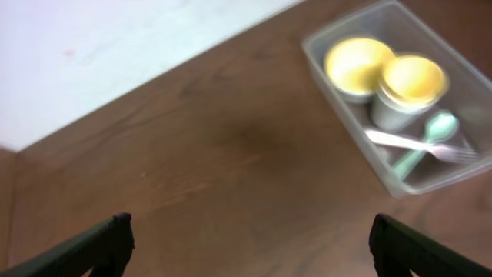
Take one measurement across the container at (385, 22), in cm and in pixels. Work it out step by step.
True size: about 26.0 cm
Opposite edges: (351, 134), (464, 59)
Apparent size = sqrt((464 - 351)^2 + (134 - 59)^2) = 136 px
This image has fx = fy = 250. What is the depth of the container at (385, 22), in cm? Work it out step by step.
Depth = focal length * true size / apparent size = 250 * 26.0 / 136 = 47.8 cm
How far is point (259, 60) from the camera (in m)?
0.60
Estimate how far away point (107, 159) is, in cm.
60.3
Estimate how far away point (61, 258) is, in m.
0.06
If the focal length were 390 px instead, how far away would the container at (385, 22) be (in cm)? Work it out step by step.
Depth = focal length * true size / apparent size = 390 * 26.0 / 136 = 74.6 cm
